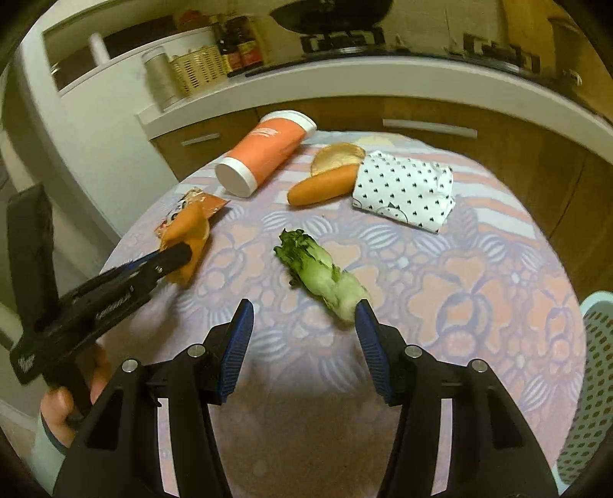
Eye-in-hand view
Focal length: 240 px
What is the direct line distance between the spot at pixel (320, 151) and the spot at pixel (462, 139), in metres? Reply in plain English.
The distance is about 0.224 m.
Determine whether the spot at pixel (144, 106) or the spot at pixel (320, 151) is closer to the camera. Reply in plain English.
I'd say the spot at pixel (320, 151).
From the camera, how far is the spot at pixel (361, 226), in metres? Reply in plain English.
Roughly 0.197 m.
What's the as-the-crow-flies distance from the spot at pixel (348, 389) to the spot at pixel (244, 185), in metres? Reply in plain English.
I get 0.211 m.
Estimate how far from the lens the spot at pixel (348, 389) is. Give it in metres. Reply in plain English.
0.123 m, roughly.
Find the distance between the spot at pixel (226, 167) and the spot at pixel (144, 106). Give it in metres. Reply in plain English.
0.551 m
In this photo, does the spot at pixel (244, 185) lie less than 0.1 m from the point the shot was taken from?
Nope
What's the depth to the spot at pixel (462, 139), in metres? Reply in plain English.
0.260 m.
